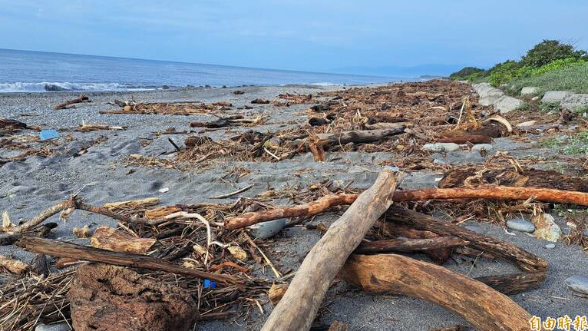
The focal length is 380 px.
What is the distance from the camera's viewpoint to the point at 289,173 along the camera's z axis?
4.65 m

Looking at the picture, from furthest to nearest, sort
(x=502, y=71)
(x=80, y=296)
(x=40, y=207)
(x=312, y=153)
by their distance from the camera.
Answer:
(x=502, y=71), (x=312, y=153), (x=40, y=207), (x=80, y=296)

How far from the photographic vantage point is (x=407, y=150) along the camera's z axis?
5.54 metres

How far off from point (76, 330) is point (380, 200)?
6.29 ft

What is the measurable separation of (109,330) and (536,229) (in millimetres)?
2986

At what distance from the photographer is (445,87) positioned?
21473 mm

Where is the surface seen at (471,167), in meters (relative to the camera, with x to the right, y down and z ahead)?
(1.95, 0.02, 4.20)

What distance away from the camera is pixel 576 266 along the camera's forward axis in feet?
8.21

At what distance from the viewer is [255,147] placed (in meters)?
5.92

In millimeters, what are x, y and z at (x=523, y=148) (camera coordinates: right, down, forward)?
(3197, -235, 5347)

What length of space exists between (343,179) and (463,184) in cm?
129

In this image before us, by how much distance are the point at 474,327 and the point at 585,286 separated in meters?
0.81

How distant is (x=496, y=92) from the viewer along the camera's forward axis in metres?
13.4

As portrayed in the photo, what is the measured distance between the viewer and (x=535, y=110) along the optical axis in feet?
29.3

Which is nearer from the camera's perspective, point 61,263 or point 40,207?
point 61,263

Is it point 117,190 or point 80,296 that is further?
point 117,190

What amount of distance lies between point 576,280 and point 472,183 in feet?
3.87

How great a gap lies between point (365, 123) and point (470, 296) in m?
5.37

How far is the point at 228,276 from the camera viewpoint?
2.33 metres

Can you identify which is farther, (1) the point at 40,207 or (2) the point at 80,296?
(1) the point at 40,207

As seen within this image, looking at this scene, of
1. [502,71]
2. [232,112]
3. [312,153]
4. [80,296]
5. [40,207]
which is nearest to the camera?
[80,296]

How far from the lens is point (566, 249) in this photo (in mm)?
2703

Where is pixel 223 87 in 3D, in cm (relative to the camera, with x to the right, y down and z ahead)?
(-553, -610, 3007)
